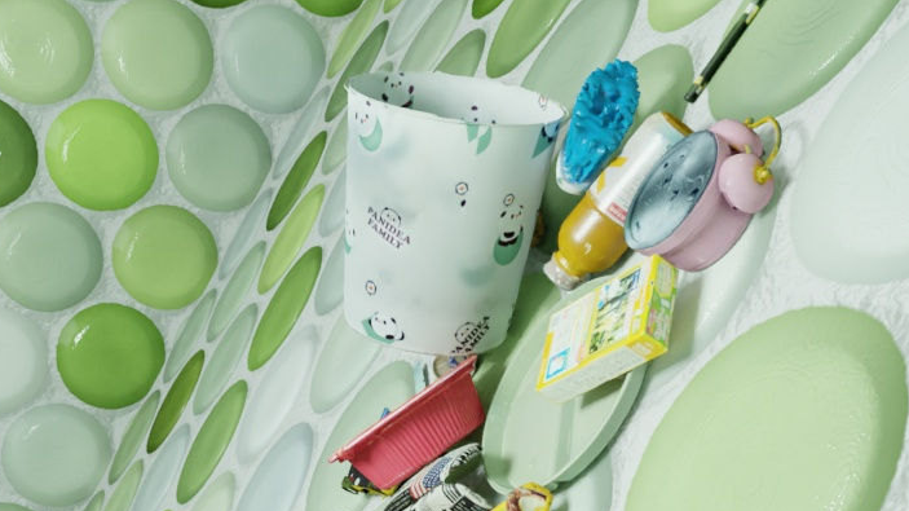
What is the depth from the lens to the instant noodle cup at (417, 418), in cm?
123.5
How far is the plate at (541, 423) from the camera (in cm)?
110.6
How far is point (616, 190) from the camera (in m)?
1.104
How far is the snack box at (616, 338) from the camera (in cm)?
102.9
